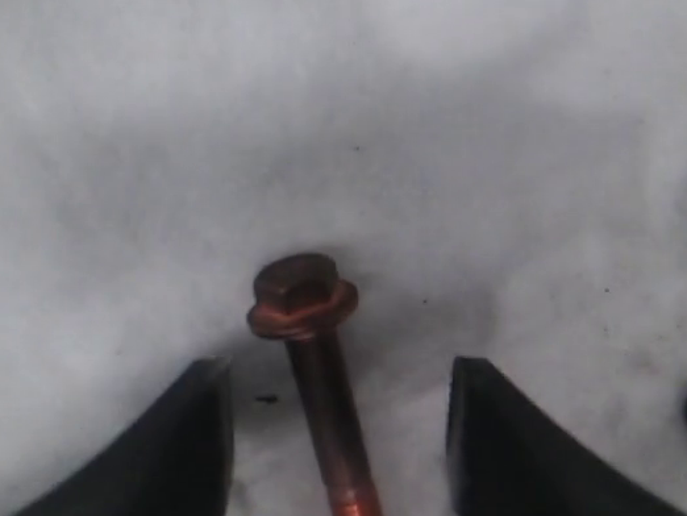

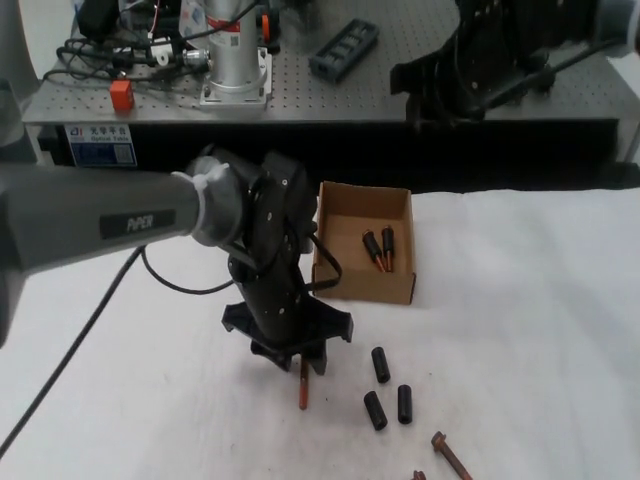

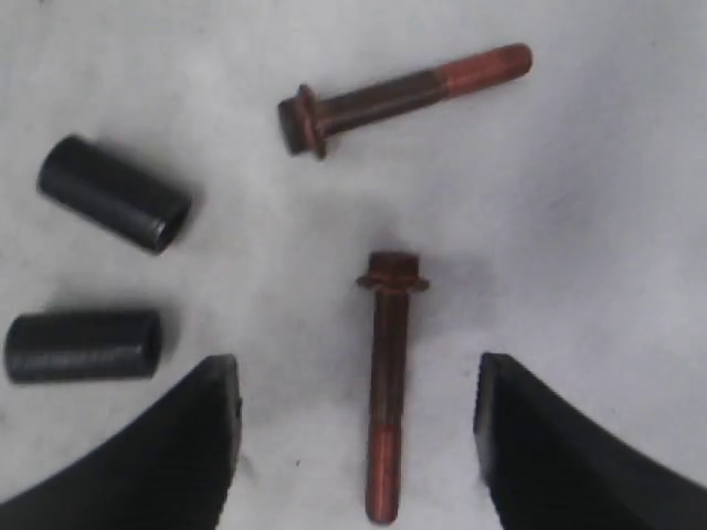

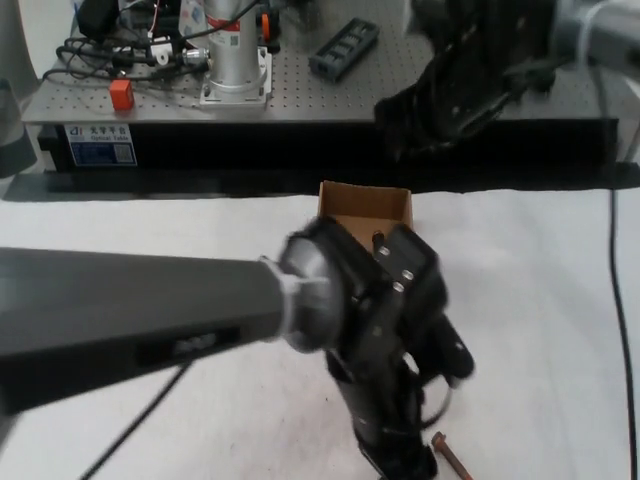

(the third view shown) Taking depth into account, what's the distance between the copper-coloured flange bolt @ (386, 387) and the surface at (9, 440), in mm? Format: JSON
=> {"answer_mm": 103}
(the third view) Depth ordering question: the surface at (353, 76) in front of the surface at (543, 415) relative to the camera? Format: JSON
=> {"answer": false}
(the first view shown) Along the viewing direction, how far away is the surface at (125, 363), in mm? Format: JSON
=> {"answer_mm": 123}
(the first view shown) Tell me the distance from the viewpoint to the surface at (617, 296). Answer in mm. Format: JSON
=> {"answer_mm": 147}
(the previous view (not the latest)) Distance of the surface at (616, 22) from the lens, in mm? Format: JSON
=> {"answer_mm": 160}
